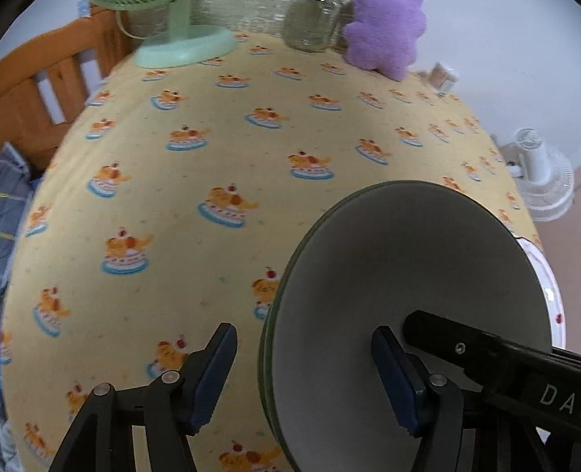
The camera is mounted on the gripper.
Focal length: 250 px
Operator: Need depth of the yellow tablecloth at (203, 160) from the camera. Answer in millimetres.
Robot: The camera is 198 mm from the yellow tablecloth at (203, 160).
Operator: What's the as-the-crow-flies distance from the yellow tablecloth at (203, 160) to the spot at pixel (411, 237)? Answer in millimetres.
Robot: Around 171 mm, point to point.
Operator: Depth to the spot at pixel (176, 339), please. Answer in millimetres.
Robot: Roughly 134 mm.
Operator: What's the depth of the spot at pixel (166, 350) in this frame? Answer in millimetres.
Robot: Estimated at 129 mm.
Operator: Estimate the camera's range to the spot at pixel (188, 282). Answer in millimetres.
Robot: Roughly 152 mm.
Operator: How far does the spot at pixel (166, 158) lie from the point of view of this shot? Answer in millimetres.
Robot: Close to 193 mm.
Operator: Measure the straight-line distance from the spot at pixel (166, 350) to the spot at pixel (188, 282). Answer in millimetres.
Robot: Estimated: 46 mm.
